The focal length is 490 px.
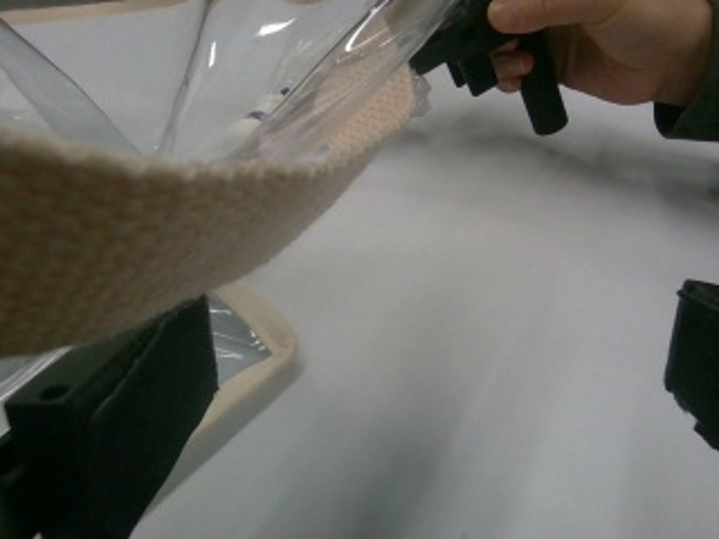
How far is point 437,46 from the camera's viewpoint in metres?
0.262

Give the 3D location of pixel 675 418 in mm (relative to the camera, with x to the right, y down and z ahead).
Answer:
(119, 56, 175)

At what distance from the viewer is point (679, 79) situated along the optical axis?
0.876ft

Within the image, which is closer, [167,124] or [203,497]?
[203,497]

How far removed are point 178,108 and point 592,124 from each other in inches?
12.08

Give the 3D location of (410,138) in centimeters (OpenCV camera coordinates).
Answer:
(3.3, -8.6, 31.7)

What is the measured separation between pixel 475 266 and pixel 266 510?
0.140 metres

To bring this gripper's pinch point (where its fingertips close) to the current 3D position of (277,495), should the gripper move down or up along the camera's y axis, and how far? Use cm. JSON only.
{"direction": "down", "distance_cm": 5.6}

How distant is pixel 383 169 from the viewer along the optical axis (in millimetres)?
282

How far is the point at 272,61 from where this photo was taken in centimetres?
39.2

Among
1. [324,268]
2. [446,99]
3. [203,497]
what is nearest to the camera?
[203,497]

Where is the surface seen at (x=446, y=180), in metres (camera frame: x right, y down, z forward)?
(0.051, -0.052, 0.283)

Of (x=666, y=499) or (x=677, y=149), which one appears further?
(x=677, y=149)

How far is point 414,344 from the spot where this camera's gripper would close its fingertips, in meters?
0.078

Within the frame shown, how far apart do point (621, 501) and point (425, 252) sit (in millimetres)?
127

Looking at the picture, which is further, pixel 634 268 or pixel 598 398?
pixel 634 268

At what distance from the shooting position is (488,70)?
10.89 inches

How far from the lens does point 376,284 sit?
0.689 feet

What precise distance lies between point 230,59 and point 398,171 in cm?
19.1

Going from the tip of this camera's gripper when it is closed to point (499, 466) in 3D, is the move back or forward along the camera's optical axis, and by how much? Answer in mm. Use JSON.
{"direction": "forward", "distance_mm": 41}

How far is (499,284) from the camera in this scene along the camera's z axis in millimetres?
220

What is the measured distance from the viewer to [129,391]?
2.61 inches

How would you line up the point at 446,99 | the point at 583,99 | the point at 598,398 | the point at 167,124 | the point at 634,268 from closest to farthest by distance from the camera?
the point at 598,398, the point at 634,268, the point at 167,124, the point at 446,99, the point at 583,99

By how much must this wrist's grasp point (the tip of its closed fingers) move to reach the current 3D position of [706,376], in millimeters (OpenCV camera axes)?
(38, 10, -39)

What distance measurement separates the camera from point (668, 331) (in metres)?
0.212

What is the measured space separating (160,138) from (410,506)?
0.780 feet

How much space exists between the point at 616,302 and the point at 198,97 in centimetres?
28.1
